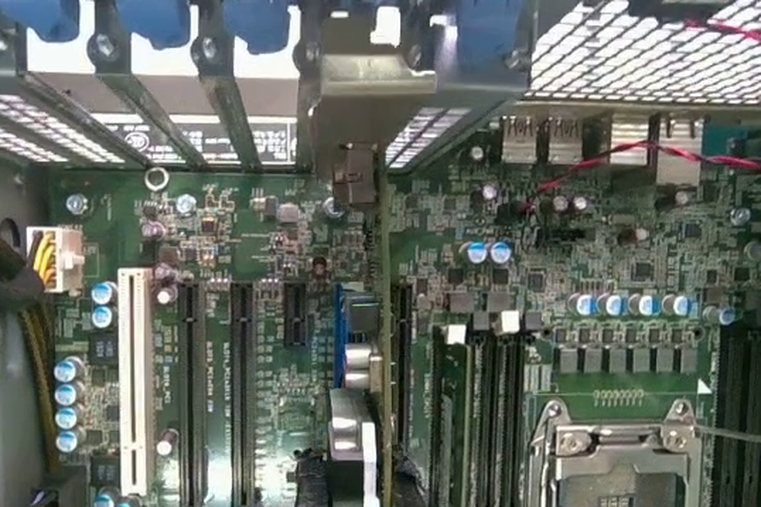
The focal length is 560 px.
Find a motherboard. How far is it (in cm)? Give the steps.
Pixel: (565, 312)
Opposite edges: (56, 325), (726, 358)
Size in the image = sqrt((726 - 56)^2 + (358 - 325)^2) = 671 px
Physical size ≈ 27.7 cm
Depth = focal length * physical size / size in the image = 560 * 27.7 / 671 = 23.1 cm
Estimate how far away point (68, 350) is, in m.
0.218
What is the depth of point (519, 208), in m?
0.207
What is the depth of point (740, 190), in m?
0.232
